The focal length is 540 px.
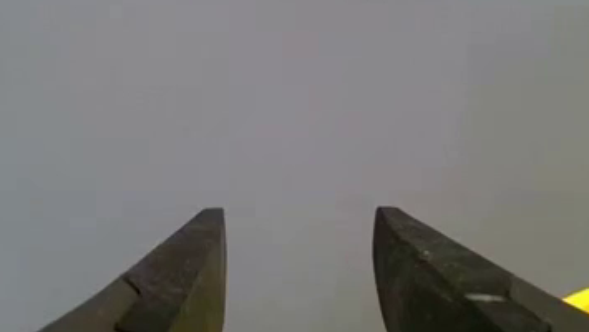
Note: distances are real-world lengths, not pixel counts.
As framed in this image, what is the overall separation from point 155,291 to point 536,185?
0.198 m

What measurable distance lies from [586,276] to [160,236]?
0.171 m

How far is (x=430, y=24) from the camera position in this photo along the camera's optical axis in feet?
0.761

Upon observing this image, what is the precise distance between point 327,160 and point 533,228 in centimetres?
8.8

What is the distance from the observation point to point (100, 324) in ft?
0.198

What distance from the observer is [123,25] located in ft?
0.701

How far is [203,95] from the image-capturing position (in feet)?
0.704

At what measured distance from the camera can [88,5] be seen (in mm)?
213

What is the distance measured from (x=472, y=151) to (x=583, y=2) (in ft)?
0.287

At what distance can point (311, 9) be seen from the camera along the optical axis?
225 mm

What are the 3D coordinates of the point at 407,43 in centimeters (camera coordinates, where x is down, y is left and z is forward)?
(-5.1, -4.7, 22.9)

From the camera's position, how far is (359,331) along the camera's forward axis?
212mm

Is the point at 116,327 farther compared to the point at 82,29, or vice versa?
the point at 82,29

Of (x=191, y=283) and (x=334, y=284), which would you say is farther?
(x=334, y=284)

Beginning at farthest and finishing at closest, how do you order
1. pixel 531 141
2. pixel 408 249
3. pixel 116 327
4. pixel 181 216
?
pixel 531 141
pixel 181 216
pixel 408 249
pixel 116 327

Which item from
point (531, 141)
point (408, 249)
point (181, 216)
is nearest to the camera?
point (408, 249)

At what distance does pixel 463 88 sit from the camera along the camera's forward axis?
230mm

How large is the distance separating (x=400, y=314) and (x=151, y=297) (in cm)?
4.6

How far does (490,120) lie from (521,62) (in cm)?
3.0

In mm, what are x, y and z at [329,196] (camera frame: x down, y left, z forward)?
(12, -13, 217)

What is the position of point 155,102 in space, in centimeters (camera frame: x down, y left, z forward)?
(-2.6, 5.6, 21.2)

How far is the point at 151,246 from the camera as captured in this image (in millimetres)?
205

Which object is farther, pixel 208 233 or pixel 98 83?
pixel 98 83
